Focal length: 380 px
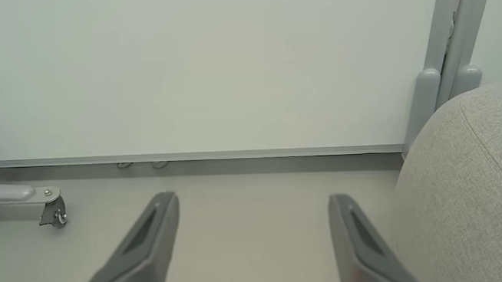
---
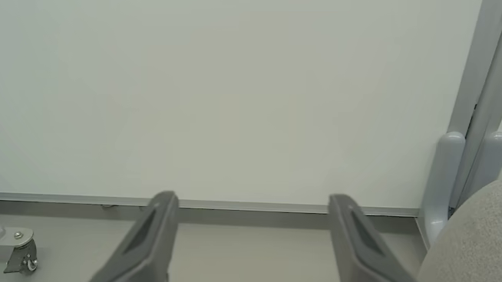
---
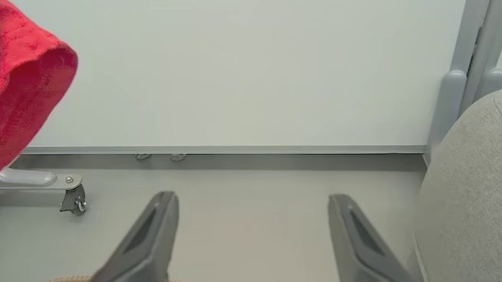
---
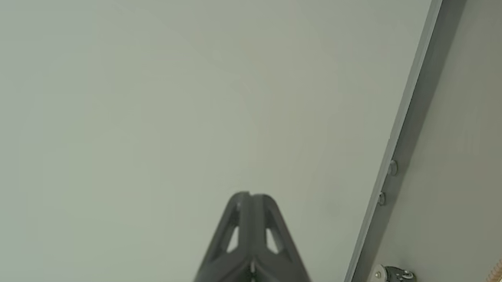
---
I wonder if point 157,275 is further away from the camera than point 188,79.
Yep.
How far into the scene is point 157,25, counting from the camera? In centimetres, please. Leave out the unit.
63.6
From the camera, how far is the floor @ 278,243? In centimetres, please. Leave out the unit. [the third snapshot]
67.8
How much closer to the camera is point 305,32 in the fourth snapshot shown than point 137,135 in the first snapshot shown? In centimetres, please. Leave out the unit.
12.6
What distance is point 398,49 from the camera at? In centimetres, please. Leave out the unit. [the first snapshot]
66.0
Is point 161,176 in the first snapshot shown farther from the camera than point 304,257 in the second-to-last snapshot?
Yep.
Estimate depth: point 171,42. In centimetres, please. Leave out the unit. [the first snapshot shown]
67.9
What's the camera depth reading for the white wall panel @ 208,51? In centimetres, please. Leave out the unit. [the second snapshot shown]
57.5
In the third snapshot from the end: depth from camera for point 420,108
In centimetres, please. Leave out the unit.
59.0
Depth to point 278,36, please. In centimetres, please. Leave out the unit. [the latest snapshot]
66.9
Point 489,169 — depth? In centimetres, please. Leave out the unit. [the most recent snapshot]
62.7
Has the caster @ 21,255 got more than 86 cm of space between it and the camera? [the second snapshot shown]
Nope.
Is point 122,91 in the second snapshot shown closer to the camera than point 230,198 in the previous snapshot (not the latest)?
Yep.
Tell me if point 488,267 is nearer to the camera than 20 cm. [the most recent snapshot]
Nope.
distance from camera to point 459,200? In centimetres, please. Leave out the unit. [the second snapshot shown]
64.6
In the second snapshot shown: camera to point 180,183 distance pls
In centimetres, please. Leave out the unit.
70.5
